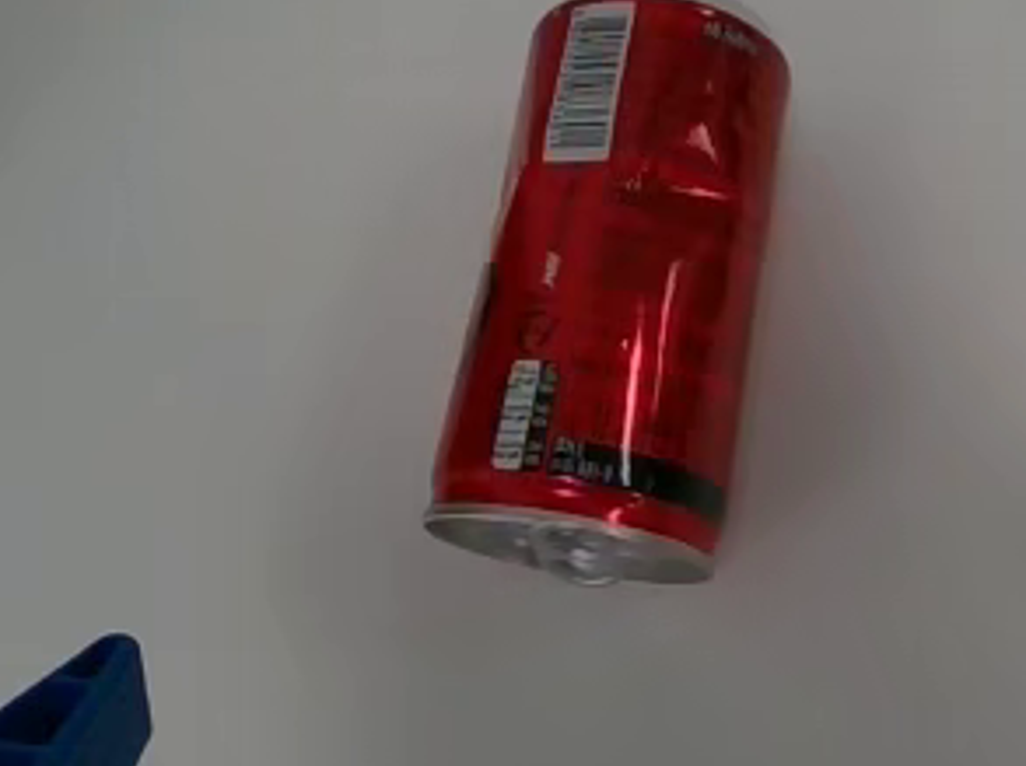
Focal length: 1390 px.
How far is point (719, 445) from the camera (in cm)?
23.8
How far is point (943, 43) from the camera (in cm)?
29.4
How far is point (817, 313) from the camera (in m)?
0.277
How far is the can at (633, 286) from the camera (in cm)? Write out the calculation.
Physical size ≈ 4.8 cm
Endpoints: (491, 254), (754, 313)
Size in pixels = √((754 − 491)² + (313 − 254)²) = 270 px
Distance from the camera = focal length × physical size / size in pixels = 1390 × 4.8 / 270 = 24.7 cm
